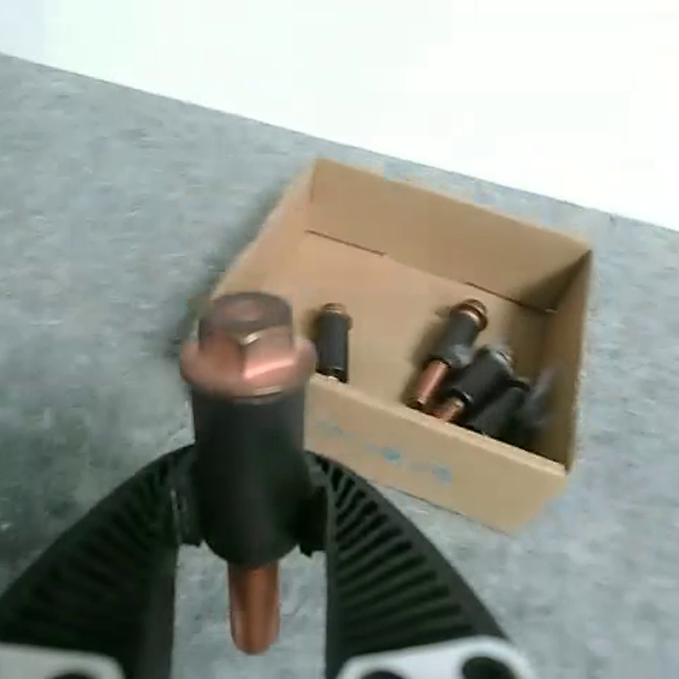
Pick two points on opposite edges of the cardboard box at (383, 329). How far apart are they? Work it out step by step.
True size ≈ 15.3 cm
Opposite edges: (225, 274), (576, 398)
Size in pixels = √((576 - 225)² + (398 - 274)²) = 372 px
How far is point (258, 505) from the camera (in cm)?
11.2
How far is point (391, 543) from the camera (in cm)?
9.9
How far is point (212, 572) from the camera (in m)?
0.238
